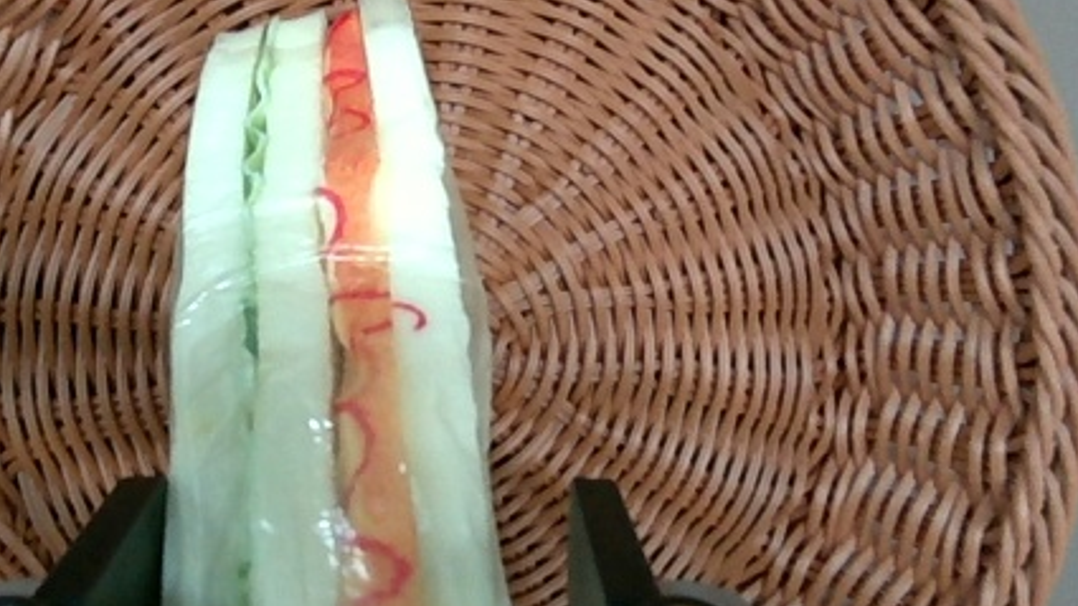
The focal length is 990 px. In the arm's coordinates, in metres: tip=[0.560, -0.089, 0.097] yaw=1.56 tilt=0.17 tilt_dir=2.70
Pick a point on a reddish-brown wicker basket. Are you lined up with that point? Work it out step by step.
Reddish-brown wicker basket: at (772, 219)
Going straight down, the gripper lands at: (375, 518)
Offset right in the picture ~ 0.103 m
Offset up in the picture ~ 0.046 m
Picture right, in the arm's axes = (cos(yaw), sin(yaw)) = (cos(1.56), sin(1.56)) = (0.011, 1.000)
Picture up, in the arm's axes = (-sin(yaw), cos(yaw)) = (-1.000, 0.011)
Move = offset right * picture right + offset up * picture up = 0.103 * (0.011, 1.000) + 0.046 * (-1.000, 0.011) = (-0.045, 0.104) m
New position = tip + move = (0.560, -0.089) + (-0.045, 0.104) = (0.515, 0.015) m
Length of the move = sqrt((-0.045)**2 + 0.104**2) = 0.113 m
Lined up (within 0.02 m)? 0.113 >= 0.02, so no
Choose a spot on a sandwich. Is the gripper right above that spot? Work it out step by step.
Sandwich: at (336, 394)
Going straight down, the gripper lands at: (375, 518)
Offset right in the picture ~ -0.005 m
Offset up in the picture ~ 0.023 m
Picture right, in the arm's axes = (cos(yaw), sin(yaw)) = (cos(1.56), sin(1.56)) = (0.011, 1.000)
Picture up, in the arm's axes = (-sin(yaw), cos(yaw)) = (-1.000, 0.011)
Move = offset right * picture right + offset up * picture up = -0.005 * (0.011, 1.000) + 0.023 * (-1.000, 0.011) = (-0.023, -0.005) m
New position = tip + move = (0.560, -0.089) + (-0.023, -0.005) = (0.537, -0.094) m
Length of the move = sqrt((-0.023)**2 + (-0.005)**2) = 0.024 m
Lined up (within 0.02 m)? 0.024 >= 0.02, so no
